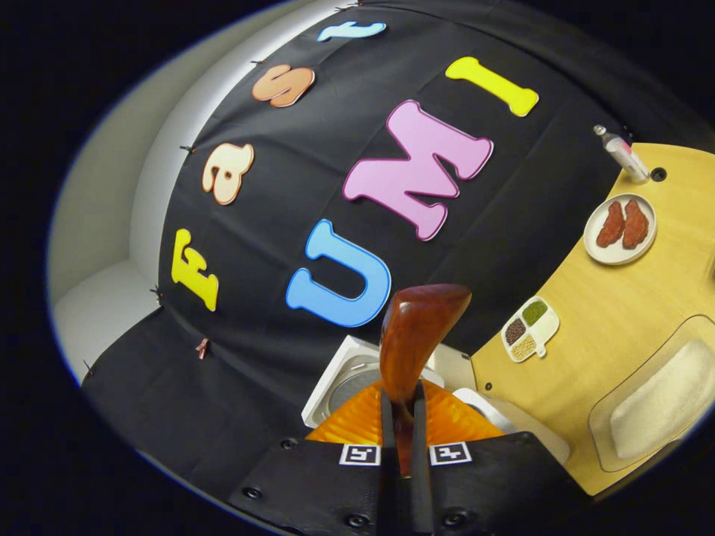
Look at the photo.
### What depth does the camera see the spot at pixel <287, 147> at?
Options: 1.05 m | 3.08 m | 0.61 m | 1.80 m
0.61 m

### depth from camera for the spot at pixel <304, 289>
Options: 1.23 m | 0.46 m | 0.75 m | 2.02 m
0.75 m

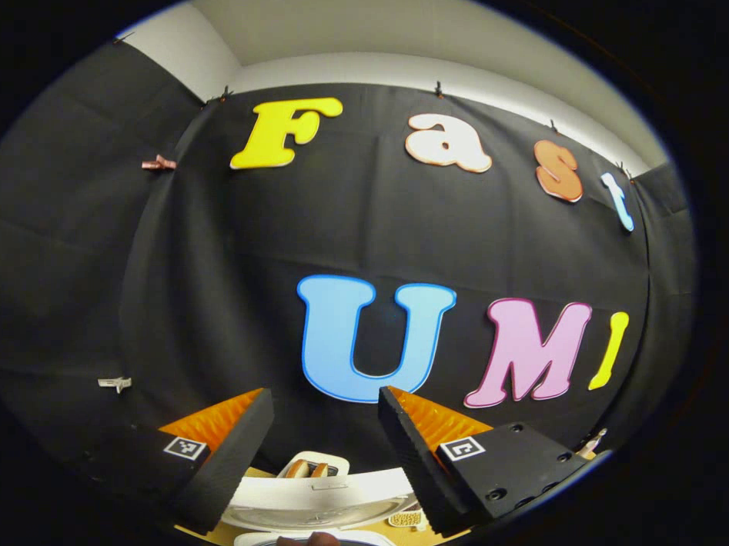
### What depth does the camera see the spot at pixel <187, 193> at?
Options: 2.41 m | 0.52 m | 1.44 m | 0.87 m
0.52 m

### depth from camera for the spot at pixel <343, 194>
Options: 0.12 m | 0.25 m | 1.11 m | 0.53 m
0.53 m

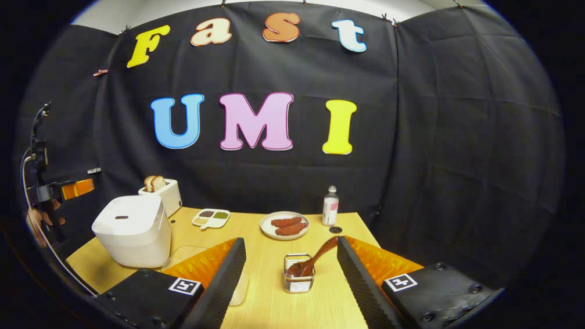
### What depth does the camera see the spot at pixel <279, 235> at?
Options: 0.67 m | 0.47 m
0.67 m

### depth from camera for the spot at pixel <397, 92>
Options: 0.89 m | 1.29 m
0.89 m

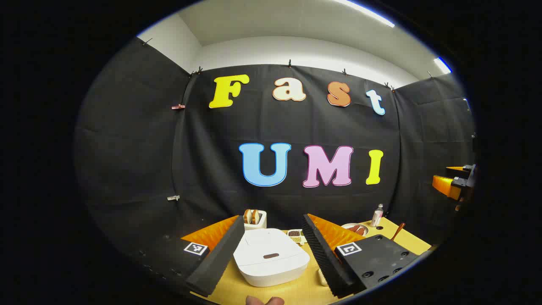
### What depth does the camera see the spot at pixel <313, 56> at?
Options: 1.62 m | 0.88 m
0.88 m

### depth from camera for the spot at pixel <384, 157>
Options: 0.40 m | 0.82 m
0.82 m

